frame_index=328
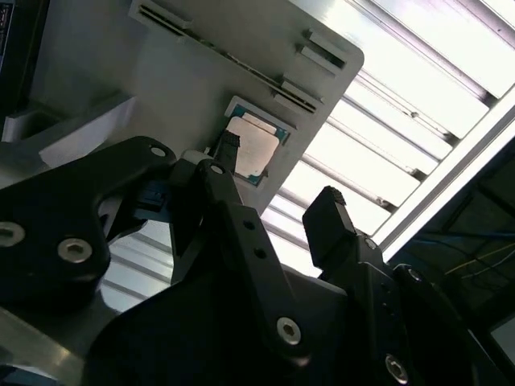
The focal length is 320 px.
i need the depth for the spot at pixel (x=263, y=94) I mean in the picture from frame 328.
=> Estimated at 9.8 inches.
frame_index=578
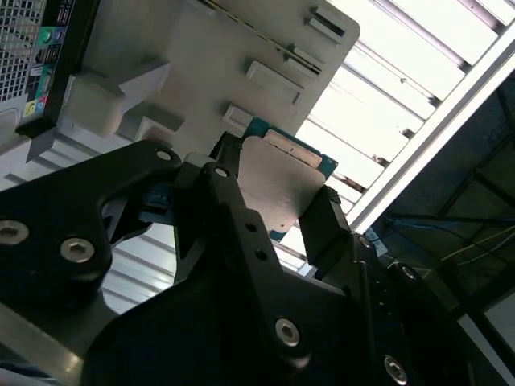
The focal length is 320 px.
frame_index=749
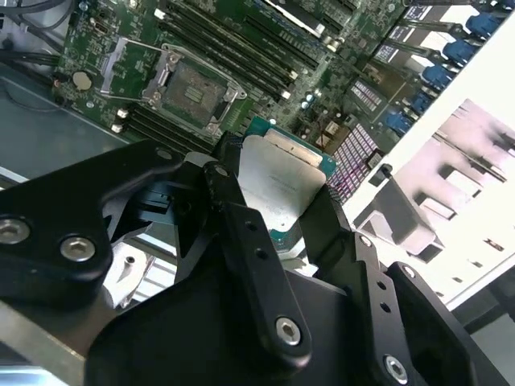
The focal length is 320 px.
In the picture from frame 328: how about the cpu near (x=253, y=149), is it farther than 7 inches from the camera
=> yes
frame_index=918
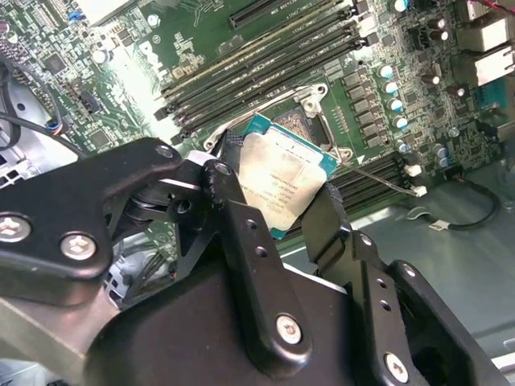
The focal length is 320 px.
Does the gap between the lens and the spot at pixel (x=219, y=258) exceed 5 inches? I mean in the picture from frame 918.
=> no
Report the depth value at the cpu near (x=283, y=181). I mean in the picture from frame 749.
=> 5.9 inches, roughly.
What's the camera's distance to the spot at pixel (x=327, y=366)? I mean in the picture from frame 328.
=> Looks like 2.7 inches.
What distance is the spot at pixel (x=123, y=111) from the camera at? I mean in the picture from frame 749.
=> The depth is 14.1 inches.
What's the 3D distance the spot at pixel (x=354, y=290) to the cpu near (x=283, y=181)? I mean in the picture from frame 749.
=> roughly 2.7 inches
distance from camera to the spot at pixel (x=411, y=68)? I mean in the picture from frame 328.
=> Roughly 9.7 inches from the viewpoint.
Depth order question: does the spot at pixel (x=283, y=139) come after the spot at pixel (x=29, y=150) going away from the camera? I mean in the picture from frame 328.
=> yes
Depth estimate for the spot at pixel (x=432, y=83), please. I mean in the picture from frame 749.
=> 9.0 inches from the camera.
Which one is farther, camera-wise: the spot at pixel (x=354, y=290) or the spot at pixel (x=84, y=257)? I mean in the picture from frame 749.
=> Farther: the spot at pixel (x=354, y=290)
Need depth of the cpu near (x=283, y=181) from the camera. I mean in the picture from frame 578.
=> I'd estimate 5.9 inches.
